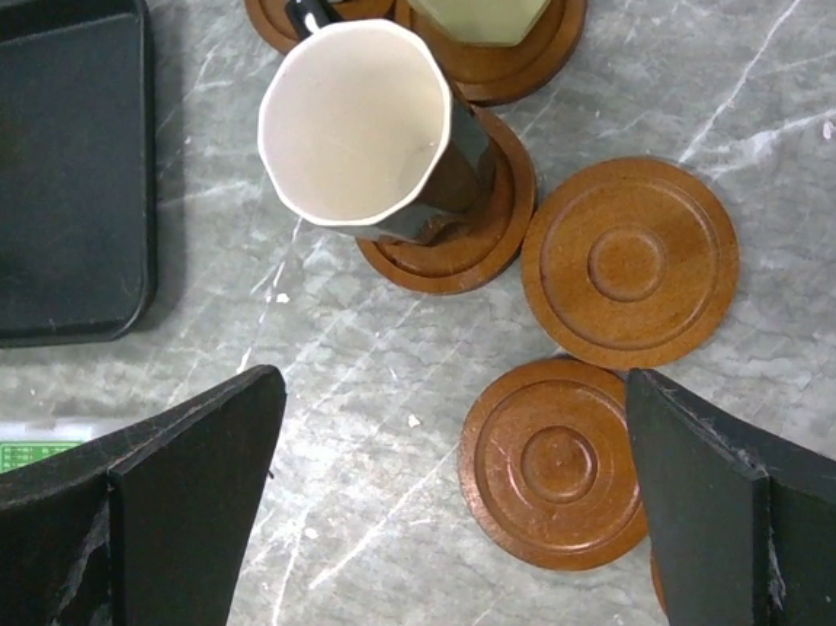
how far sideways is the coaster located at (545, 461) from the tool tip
right: 4.1 centimeters

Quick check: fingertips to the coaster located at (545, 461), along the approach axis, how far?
around 7.0 centimeters

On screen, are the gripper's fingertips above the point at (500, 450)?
yes

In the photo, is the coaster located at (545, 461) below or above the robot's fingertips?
below

